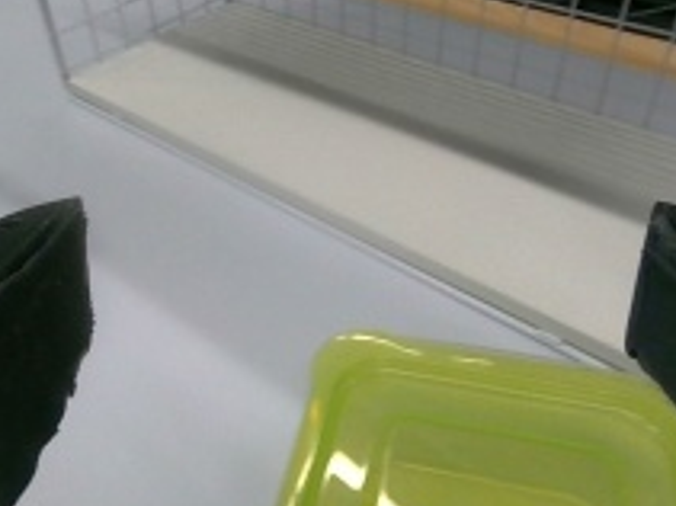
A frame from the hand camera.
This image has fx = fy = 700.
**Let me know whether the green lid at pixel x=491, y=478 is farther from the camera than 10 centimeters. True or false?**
True

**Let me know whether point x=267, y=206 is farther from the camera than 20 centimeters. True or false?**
True

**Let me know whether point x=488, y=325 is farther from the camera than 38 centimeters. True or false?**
False

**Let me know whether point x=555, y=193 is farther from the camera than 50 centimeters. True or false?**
False

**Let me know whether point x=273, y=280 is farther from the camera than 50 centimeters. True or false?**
False

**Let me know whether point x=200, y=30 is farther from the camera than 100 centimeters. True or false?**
False

